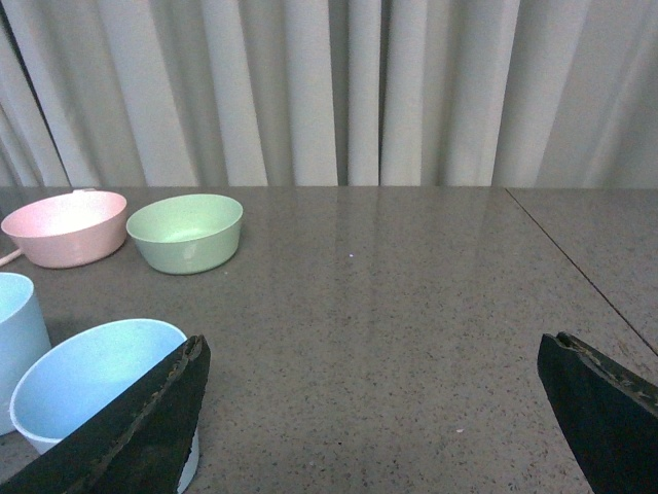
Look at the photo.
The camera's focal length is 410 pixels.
Look at the green bowl seen at x=207, y=237. Is the blue cup seen at x=24, y=334 farther from the camera than that, or closer?
Answer:
closer
To get the green bowl seen at x=207, y=237 over to the blue cup seen at x=24, y=334, would it have to go right or left in the image?
Answer:
left
The green bowl seen at x=207, y=237 is the goal: which vertical direction on screen gets the blue cup seen at x=24, y=334 there?
Answer:
up
